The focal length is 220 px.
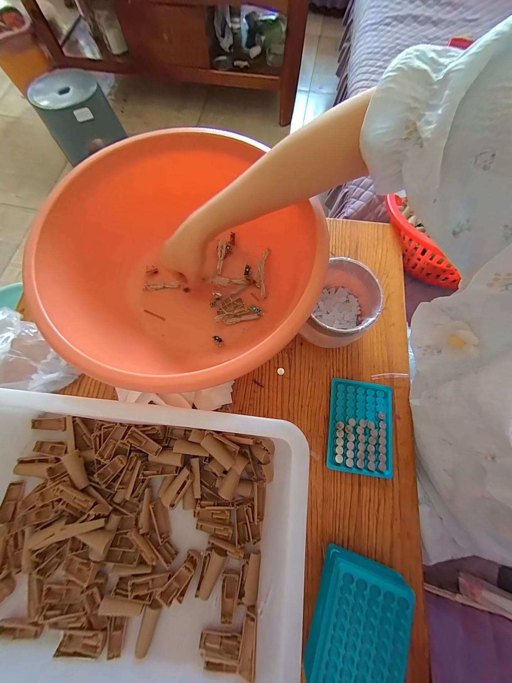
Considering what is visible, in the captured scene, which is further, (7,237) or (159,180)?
(7,237)

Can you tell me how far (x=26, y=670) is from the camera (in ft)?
0.884

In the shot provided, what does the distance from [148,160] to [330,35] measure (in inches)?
89.68

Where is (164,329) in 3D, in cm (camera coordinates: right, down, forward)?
(-15.6, -2.0, 38.1)

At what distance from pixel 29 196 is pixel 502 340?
5.661 ft

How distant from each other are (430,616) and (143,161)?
0.731 meters

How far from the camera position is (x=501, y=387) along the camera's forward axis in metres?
0.170

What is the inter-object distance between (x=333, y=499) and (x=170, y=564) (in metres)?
0.231

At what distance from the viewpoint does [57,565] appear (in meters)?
0.284

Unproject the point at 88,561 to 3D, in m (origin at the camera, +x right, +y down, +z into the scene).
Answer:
(-0.207, 0.272, 0.276)

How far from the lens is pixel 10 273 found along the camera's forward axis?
946mm

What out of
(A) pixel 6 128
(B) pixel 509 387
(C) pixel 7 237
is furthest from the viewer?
(A) pixel 6 128

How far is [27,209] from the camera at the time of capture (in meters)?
1.059

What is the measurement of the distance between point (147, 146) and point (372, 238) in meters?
0.403

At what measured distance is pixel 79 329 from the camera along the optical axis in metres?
0.267

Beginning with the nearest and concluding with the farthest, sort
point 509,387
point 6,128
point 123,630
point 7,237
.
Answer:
point 509,387 < point 123,630 < point 7,237 < point 6,128

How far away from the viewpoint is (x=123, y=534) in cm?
29.2

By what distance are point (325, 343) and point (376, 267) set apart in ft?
0.656

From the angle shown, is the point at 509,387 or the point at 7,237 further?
the point at 7,237

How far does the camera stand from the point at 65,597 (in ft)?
0.899

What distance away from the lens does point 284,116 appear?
122.5 centimetres

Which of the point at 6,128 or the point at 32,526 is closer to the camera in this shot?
the point at 32,526

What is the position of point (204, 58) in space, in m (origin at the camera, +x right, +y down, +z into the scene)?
(-0.247, -1.370, 1.081)
